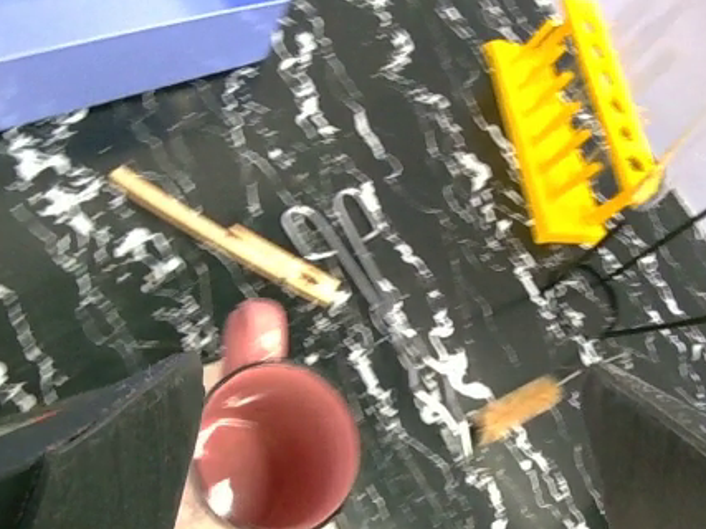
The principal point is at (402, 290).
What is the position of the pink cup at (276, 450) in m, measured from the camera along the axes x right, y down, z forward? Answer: (-0.080, 0.102, 0.410)
